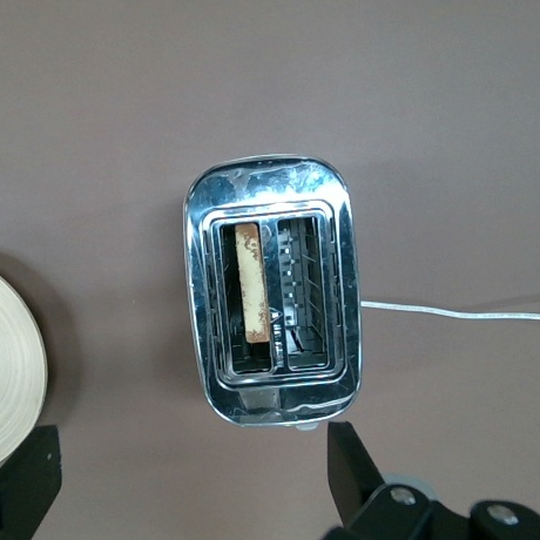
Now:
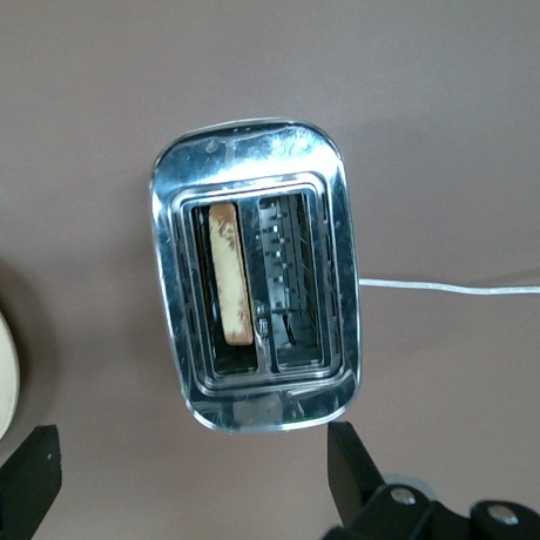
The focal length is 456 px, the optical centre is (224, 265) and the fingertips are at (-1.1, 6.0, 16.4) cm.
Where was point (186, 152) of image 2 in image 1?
[217, 179]
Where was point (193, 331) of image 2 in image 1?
[215, 334]
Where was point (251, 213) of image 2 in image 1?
[270, 232]
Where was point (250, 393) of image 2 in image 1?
[264, 389]
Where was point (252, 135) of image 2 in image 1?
[273, 168]
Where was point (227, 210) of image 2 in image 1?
[251, 228]
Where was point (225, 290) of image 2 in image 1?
[248, 294]
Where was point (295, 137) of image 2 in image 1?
[309, 171]
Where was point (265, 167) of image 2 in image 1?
[283, 194]
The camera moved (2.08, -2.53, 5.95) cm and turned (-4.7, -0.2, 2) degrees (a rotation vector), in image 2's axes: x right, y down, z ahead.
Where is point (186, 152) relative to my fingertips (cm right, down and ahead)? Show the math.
Same point in image 1: (217, 179)
Lens distortion: small
Without the rotation = (217, 179) rotated by (4.7, 0.2, -2) degrees = (215, 140)
Shift in x = 215 − 186 = 29 px
Pixels from centre = 215 − 224 = -9 px
Depth = (focal length × move right − pixels from centre × move ahead) / shift = (456 × 2.08 − (-9) × 5.95) / 29 = (948.48 − (-53.55)) / 29 = 1002.03 / 29 = 34.6 cm
Right of the camera ≈ -2.9 cm
Down from the camera ≈ -8.7 cm
Offset = (right, down, depth) − fingertips = (-2.9, -8.7, 34.6) − (-1.1, 6.0, 16.4) = (-1.8, -14.7, 18.2) cm
Between the fingers? no
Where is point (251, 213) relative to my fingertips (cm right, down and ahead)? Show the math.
Same point in image 1: (270, 232)
Lens distortion: small
Without the rotation = (270, 232) rotated by (4.7, 0.2, -2) degrees = (270, 192)
Shift in y = 192 − 213 = -21 px
Pixels from centre = 192 − 265 = -73 px
Depth = (focal length × move down − pixels from centre × move ahead) / shift = (456 × (-2.53) − (-73) × 5.95) / (-21) = (-1153.68 − (-434.35)) / (-21) = -719.33 / (-21) = 34.3 cm
Right of the camera = (x − centre x) × depth / focal length = (251 − 224) × 34.3 / 456 = 2.0 cm
Down from the camera = (y − centre y) × depth / focal length = (213 − 265) × 34.3 / 456 = -3.9 cm
Offset = (right, down, depth) − fingertips = (2.0, -3.9, 34.3) − (-1.1, 6.0, 16.4) = (3.1, -9.9, 17.9) cm
Between the fingers? no
